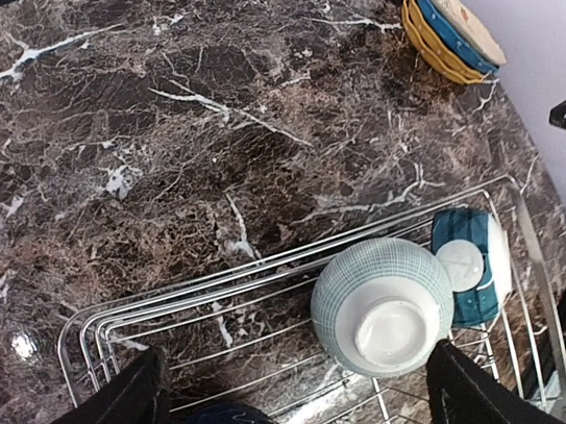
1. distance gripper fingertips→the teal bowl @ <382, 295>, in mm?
135
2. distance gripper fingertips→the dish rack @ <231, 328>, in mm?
195
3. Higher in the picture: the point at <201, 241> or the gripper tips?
the point at <201, 241>
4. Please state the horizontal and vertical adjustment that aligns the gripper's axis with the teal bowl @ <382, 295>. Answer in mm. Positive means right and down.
(54, 69)
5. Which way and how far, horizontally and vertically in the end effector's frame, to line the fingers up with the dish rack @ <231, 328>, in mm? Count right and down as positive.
(-51, 133)
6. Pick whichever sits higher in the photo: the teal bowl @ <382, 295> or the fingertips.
the teal bowl @ <382, 295>
